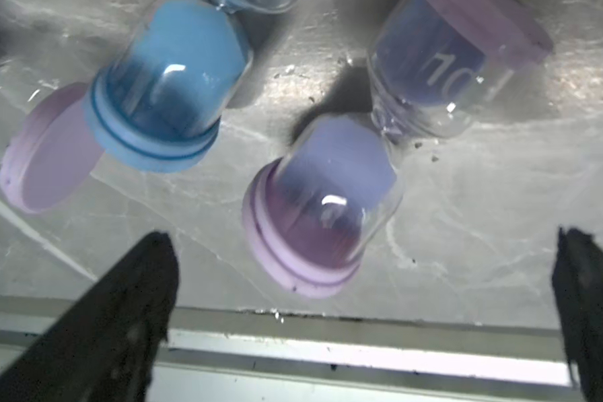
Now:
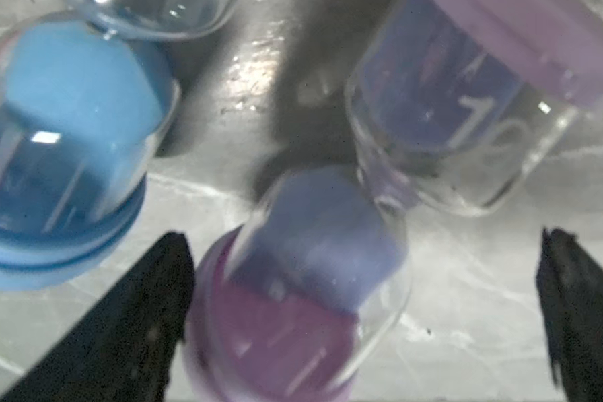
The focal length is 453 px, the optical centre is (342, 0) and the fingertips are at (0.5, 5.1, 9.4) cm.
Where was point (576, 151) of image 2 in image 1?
[525, 124]
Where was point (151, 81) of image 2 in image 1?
[239, 42]
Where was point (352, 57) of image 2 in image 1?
[370, 39]
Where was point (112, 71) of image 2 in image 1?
[217, 31]
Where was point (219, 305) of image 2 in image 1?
[270, 199]
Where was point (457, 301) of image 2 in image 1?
[436, 237]
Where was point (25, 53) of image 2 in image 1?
[164, 13]
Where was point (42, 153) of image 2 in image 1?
[171, 79]
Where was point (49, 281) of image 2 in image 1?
[165, 168]
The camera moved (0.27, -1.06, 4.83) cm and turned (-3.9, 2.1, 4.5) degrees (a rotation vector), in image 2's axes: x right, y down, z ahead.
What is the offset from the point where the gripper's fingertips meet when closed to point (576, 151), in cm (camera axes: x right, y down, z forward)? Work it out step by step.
Same point in image 1: (525, 124)
Lens distortion: small
Corrected for the turn = (525, 124) rotated by (3.9, -2.1, -4.5) degrees = (511, 76)
Parallax in y = 76 − 151 = -75 px
Pixels from centre = 76 − 0 = 76 px
Depth = (focal length × move down − pixels from centre × move ahead) ÷ parallax = (453 × (-1.06) − 76 × 4.83) ÷ (-75) = (-480.18 − 367.08) ÷ (-75) = -847.26 ÷ (-75) = 11.3 cm
Right of the camera ≈ 5.8 cm
Down from the camera ≈ 3.5 cm
Offset = (right, down, depth) − fingertips = (5.8, 3.5, 11.3) − (0.5, 5.1, 9.4) = (5.3, -1.6, 1.9) cm
Would the fingertips close on that exact spot? no
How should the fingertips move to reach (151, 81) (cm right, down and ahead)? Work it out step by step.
Same point in image 1: (239, 42)
Lens distortion: small
Corrected for the turn = (239, 42) rotated by (3.9, -2.1, -4.5) degrees = (224, 20)
Parallax in x = 224 − 151 = 73 px
Pixels from centre = 224 − 342 = -118 px
Depth = (focal length × move right − pixels from centre × move ahead) ÷ parallax = (453 × 0.27 − (-118) × 4.83) ÷ 73 = (122.31 − (-569.94)) ÷ 73 = 692.25 ÷ 73 = 9.5 cm
Right of the camera = (x − centre x) × depth ÷ focal length = (151 − 342) × 9.5 ÷ 453 = -4.0 cm
Down from the camera = (y − centre y) × depth ÷ focal length = (81 − 0) × 9.5 ÷ 453 = 1.7 cm
Offset = (right, down, depth) − fingertips = (-4.0, 1.7, 9.5) − (0.5, 5.1, 9.4) = (-4.5, -3.4, 0.1) cm
Would the fingertips close on that exact spot? no
